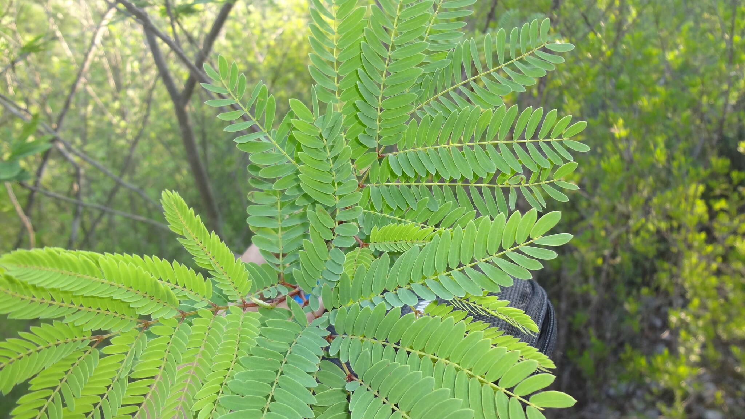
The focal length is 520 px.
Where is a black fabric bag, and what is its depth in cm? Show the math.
Pixel: (526, 303)
Edge pixels: (402, 306), (556, 323)
Size in the image = sqrt((556 - 402)^2 + (323 - 306)^2) = 155 px
True size ≈ 11.0 cm
Distance = focal length * true size / size in the image = 520 * 11.0 / 155 = 36.9 cm
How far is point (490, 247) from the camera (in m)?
0.261
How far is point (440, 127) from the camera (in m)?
0.300
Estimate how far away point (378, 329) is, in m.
0.262
